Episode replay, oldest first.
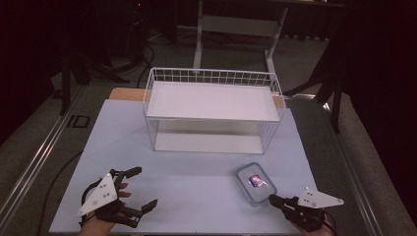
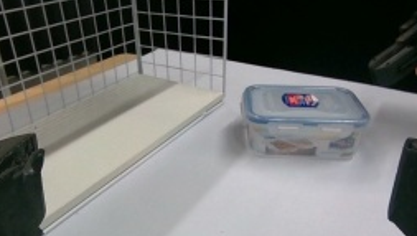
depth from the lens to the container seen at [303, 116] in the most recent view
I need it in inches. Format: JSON {"value_in": 14.5}
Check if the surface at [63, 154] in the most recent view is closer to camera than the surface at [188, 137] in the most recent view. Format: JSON {"value": true}
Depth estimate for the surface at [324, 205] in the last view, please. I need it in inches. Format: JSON {"value_in": 12.7}
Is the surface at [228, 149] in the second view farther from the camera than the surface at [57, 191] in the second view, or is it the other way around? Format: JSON {"value": "surface at [228, 149] in the second view"}
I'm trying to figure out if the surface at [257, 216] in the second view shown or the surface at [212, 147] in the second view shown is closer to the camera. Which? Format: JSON {"value": "surface at [257, 216] in the second view shown"}
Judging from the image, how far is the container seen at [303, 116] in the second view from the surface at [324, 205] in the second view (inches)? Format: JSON {"value_in": 3.6}
